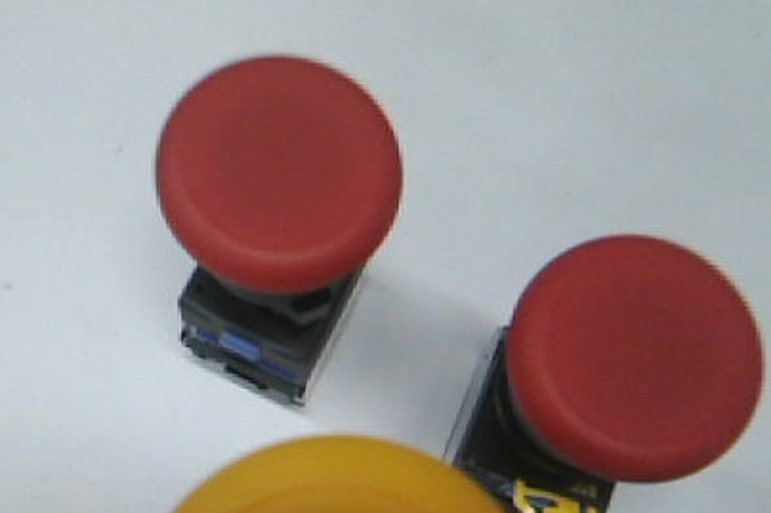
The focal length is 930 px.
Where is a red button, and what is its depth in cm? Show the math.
Location: (281, 161)
Edge pixels: (157, 175), (399, 175)
Size in the image = 399 - 157 = 242 px
True size: about 3.8 cm
Distance = focal length * true size / size in the image = 930 * 3.8 / 242 = 14.6 cm
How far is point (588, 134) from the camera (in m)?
0.232
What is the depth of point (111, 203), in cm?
22.3
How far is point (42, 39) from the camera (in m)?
0.232
